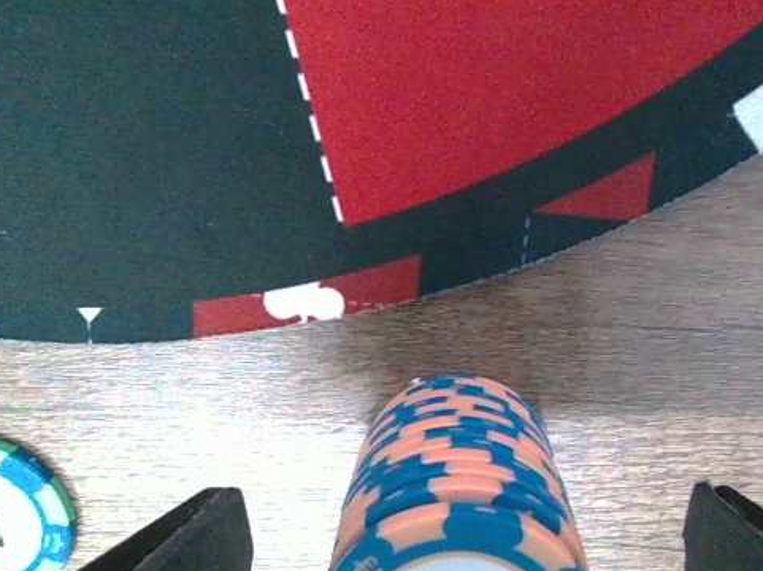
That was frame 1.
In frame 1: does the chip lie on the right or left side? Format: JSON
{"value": "left"}

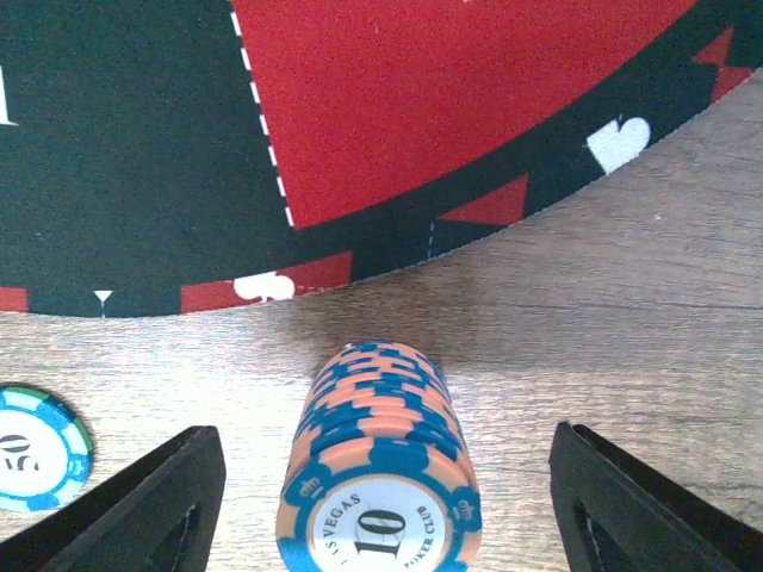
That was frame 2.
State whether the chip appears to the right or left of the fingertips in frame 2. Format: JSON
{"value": "left"}

